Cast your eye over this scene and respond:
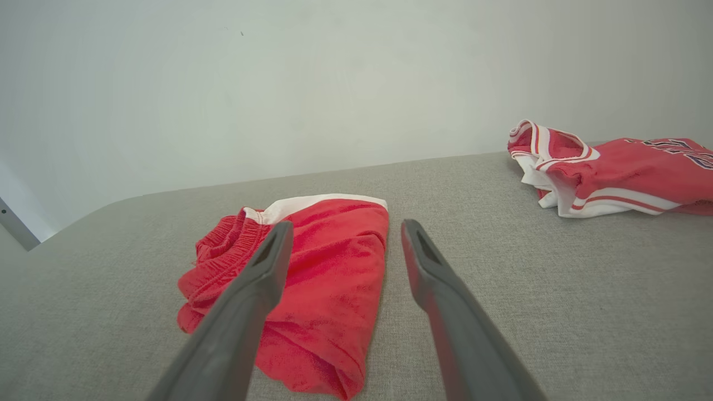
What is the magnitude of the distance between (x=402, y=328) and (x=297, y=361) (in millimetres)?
74

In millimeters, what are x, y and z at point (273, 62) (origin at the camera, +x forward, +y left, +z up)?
(579, 176, 336)

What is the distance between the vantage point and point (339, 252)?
0.22 metres

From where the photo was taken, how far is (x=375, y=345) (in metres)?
0.19

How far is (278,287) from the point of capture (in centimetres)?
8.9

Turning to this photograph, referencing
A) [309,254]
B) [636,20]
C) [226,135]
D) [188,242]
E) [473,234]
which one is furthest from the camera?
[226,135]

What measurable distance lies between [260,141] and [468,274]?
1.960 feet

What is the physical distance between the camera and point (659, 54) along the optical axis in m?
0.47

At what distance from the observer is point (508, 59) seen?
1.704 feet

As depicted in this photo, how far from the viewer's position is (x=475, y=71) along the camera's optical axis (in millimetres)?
538

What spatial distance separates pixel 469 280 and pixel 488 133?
1.589ft

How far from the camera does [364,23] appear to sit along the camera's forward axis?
523 mm

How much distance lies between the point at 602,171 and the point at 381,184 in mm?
237

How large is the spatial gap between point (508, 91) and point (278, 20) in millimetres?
479

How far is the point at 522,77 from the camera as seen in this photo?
1.739ft

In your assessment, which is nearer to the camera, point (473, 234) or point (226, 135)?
point (473, 234)

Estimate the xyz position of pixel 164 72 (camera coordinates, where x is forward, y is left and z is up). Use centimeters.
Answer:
(61.2, 43.5, 33.8)

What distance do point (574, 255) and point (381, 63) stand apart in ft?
1.63

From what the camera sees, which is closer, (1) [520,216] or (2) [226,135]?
(1) [520,216]

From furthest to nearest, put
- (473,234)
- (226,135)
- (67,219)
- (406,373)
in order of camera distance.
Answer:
(67,219) → (226,135) → (473,234) → (406,373)

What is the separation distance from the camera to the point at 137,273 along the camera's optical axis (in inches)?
11.18

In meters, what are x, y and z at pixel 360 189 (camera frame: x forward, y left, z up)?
(0.378, -0.006, 0.044)

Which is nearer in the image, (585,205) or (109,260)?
(585,205)
